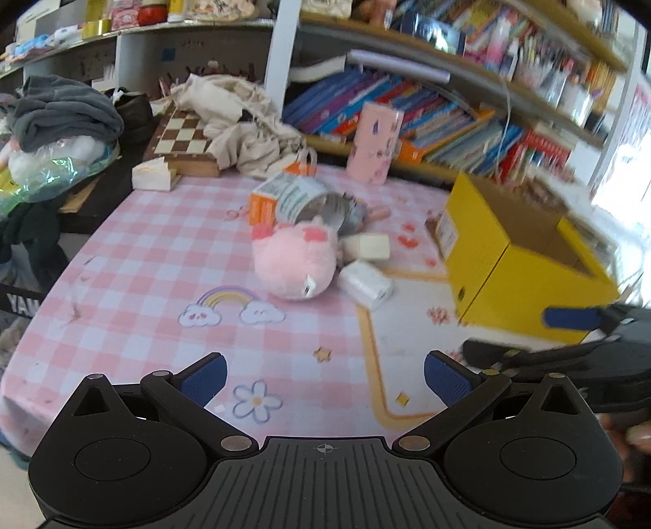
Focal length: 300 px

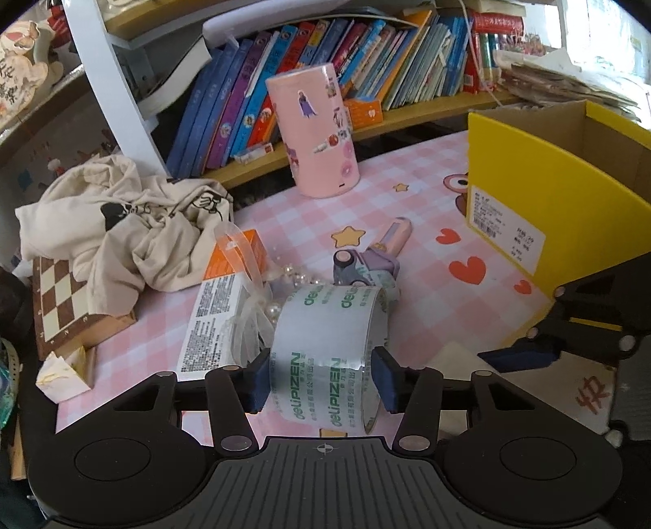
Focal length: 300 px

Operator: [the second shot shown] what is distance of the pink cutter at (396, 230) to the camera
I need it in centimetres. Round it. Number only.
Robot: 28
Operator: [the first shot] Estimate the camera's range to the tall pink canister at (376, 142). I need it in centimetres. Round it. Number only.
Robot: 54
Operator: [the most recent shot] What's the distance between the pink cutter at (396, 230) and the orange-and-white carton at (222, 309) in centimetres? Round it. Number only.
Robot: 17
